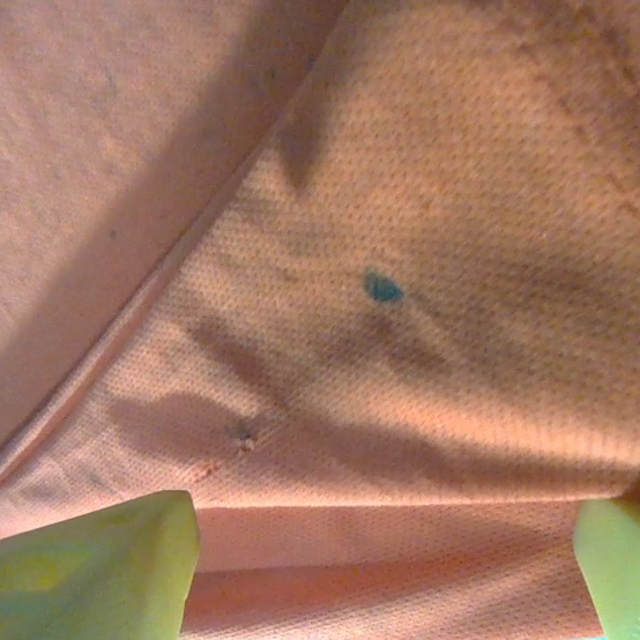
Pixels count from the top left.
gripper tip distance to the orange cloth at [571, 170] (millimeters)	64
